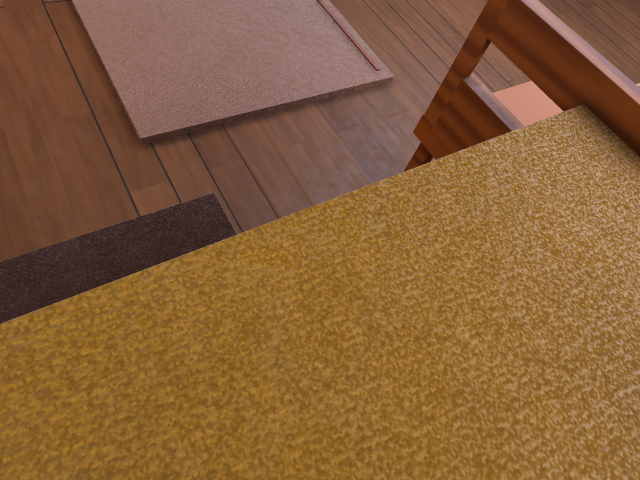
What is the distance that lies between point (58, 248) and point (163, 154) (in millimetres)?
849

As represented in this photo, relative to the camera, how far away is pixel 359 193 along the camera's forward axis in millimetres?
456

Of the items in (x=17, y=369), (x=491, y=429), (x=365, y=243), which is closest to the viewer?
(x=17, y=369)

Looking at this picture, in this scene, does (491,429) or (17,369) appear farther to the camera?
(491,429)

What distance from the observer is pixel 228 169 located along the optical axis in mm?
1392

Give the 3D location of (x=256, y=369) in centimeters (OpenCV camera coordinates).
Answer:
(-5.3, 10.8, 33.8)

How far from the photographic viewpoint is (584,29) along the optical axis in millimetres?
2473

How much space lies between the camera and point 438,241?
445mm

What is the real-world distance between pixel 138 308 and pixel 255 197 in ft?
3.398

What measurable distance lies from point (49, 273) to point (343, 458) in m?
0.485

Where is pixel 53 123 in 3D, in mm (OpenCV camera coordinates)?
(-879, -384, 1337)

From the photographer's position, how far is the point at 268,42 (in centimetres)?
172.6

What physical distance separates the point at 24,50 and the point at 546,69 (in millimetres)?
1699

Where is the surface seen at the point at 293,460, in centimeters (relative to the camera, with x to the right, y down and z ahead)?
(-2.0, 16.9, 31.1)

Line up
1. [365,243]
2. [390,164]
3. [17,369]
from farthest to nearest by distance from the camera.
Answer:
[390,164]
[365,243]
[17,369]

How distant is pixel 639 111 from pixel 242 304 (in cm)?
62.3

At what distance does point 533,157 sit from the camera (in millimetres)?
551

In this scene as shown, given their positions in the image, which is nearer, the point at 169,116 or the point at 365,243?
the point at 365,243

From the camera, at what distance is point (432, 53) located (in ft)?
6.569

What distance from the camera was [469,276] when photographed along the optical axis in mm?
431

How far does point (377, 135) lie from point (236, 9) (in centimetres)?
86.5

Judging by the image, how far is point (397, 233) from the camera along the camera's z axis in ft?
1.441

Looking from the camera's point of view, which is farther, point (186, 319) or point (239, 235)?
point (239, 235)
